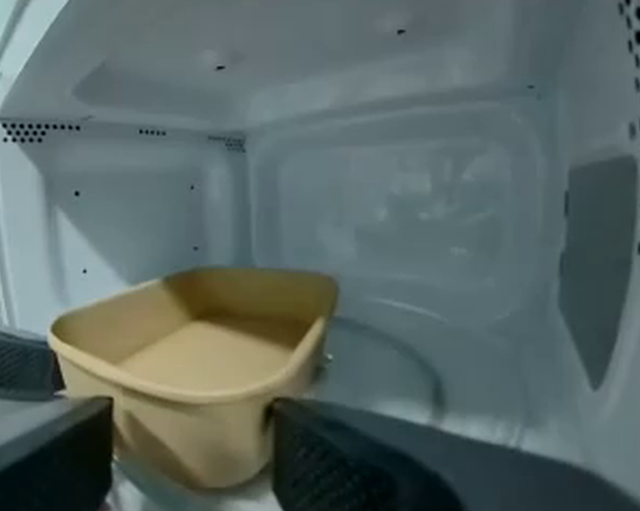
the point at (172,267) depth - 11.6 inches.
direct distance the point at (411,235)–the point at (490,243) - 2.6 inches.
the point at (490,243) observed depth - 10.7 inches.
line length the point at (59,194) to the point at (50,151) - 1.3 inches.
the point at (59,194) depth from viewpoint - 6.9 inches.
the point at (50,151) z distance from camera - 6.3 inches.
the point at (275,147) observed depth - 13.5 inches.
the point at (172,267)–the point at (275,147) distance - 6.7 inches.
